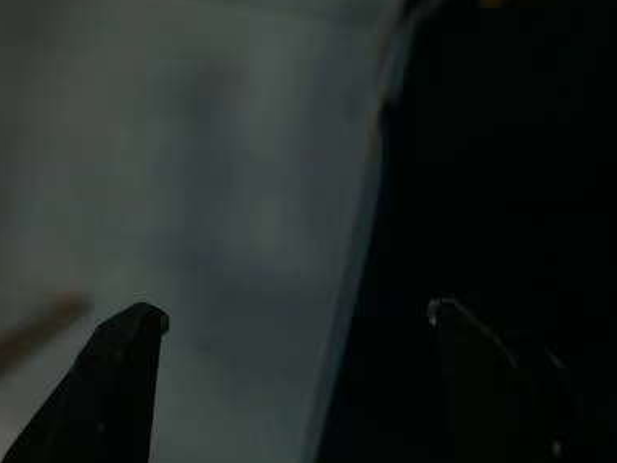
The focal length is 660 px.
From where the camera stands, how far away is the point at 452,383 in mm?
105

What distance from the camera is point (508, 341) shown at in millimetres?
92

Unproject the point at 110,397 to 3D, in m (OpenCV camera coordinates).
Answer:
(-0.026, 0.022, 0.083)

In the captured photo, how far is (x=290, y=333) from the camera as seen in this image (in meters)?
0.859

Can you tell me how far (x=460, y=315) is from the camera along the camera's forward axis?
0.347 feet

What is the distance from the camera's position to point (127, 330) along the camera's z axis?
0.098m

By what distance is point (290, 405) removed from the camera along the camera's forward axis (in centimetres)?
89.4

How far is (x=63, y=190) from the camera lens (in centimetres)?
82.0

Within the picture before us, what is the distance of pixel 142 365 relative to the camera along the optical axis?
9.7 centimetres

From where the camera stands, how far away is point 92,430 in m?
0.078
